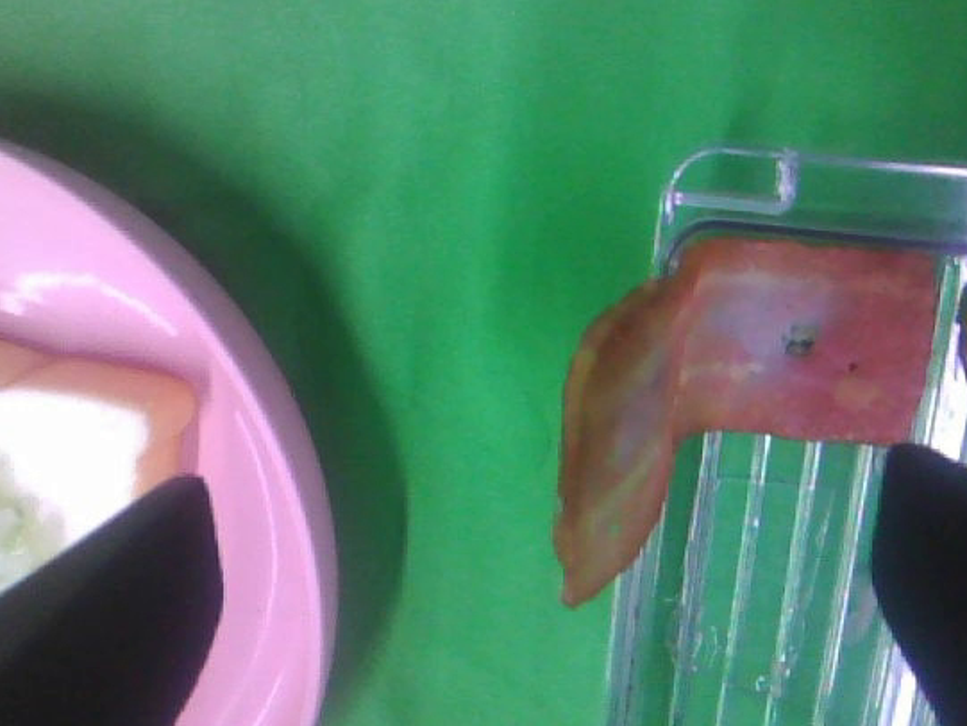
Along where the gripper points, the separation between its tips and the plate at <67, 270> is 108 mm.
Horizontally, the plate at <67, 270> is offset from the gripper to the left.
